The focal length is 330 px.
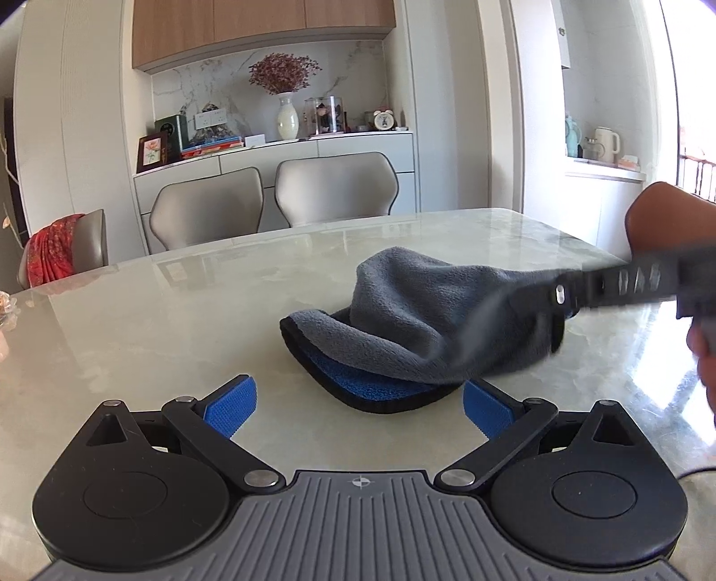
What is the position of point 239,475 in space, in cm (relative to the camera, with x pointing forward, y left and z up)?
(6.2, 2.6, -3.7)

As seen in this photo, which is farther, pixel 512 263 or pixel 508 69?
pixel 508 69

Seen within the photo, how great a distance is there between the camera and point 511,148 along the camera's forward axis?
1237mm

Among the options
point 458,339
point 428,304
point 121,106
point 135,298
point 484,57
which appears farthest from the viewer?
point 484,57

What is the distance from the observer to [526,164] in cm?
119.8

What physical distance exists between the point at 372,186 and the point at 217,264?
82.3 centimetres

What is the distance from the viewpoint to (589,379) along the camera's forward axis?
8.56 inches

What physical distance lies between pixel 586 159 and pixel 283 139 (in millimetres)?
1866

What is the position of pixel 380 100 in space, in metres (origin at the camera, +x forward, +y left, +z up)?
(1.531, -0.115, 1.063)

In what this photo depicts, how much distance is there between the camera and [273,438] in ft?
0.67

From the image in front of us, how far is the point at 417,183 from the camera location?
1.42m

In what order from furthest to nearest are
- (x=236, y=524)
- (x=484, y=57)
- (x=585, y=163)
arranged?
(x=585, y=163) > (x=484, y=57) > (x=236, y=524)

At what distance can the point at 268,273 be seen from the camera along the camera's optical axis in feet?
1.53

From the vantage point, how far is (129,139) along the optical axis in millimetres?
1096

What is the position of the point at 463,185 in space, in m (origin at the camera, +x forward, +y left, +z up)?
(1.460, -0.496, 0.552)

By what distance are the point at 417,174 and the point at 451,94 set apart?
1.402 ft

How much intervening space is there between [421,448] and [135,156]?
1619 mm

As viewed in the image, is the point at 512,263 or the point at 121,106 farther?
the point at 121,106

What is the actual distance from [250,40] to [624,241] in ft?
8.00

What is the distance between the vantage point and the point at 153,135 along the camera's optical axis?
1.20 metres

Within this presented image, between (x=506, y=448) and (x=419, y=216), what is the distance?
26.54 inches

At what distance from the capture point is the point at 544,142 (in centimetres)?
116.5

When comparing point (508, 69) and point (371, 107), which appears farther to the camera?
point (371, 107)
